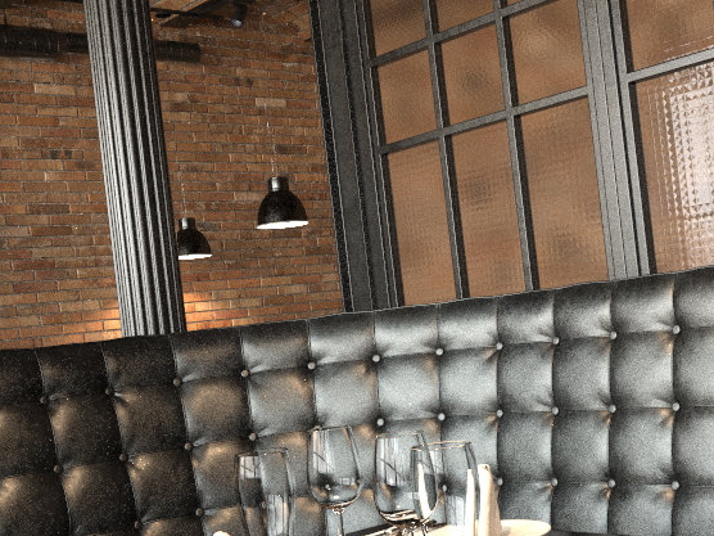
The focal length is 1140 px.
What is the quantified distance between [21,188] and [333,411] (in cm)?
507

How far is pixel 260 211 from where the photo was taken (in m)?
6.27

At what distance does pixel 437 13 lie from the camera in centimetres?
373

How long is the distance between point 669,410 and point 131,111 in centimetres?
196

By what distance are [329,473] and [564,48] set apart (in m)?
1.90

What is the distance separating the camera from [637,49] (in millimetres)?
3114

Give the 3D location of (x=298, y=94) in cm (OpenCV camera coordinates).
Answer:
(-45, -135, 909)

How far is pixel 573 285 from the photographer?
2.78 metres

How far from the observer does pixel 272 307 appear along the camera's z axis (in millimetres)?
8706

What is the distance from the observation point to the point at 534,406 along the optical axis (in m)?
2.80

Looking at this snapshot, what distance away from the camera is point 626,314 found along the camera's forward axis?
2612mm

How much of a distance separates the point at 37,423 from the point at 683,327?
5.11ft

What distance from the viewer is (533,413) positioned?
280 centimetres

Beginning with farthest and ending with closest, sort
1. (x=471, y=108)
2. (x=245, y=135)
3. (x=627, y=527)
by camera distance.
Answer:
(x=245, y=135), (x=471, y=108), (x=627, y=527)

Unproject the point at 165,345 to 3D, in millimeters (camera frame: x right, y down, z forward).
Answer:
(-507, 207, 3083)

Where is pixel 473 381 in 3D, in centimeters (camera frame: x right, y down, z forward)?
(30, 29, 293)

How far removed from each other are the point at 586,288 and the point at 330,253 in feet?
21.0

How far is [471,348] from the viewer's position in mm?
2963

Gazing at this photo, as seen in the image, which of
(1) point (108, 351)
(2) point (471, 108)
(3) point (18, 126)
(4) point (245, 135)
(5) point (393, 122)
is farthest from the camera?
(4) point (245, 135)

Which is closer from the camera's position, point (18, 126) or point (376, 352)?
point (376, 352)

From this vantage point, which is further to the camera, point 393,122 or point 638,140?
point 393,122

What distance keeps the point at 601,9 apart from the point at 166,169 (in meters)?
1.44

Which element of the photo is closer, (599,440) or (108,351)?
(599,440)
